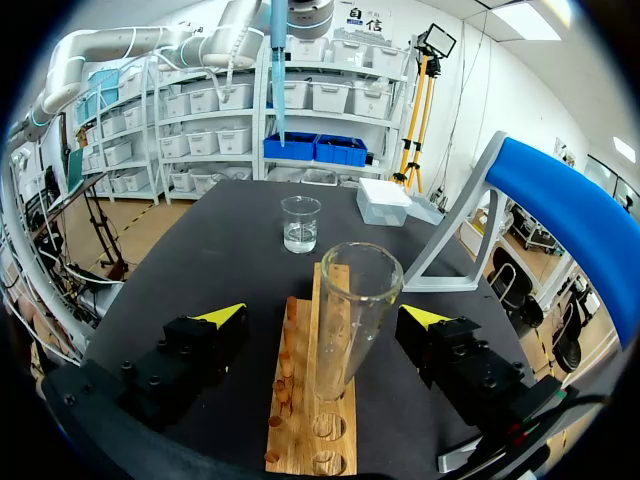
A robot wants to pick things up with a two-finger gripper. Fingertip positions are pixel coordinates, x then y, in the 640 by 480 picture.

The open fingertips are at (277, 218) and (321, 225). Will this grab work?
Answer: Yes

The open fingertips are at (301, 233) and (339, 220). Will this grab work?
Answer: No

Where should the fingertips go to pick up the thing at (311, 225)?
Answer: [[275, 218], [325, 221]]

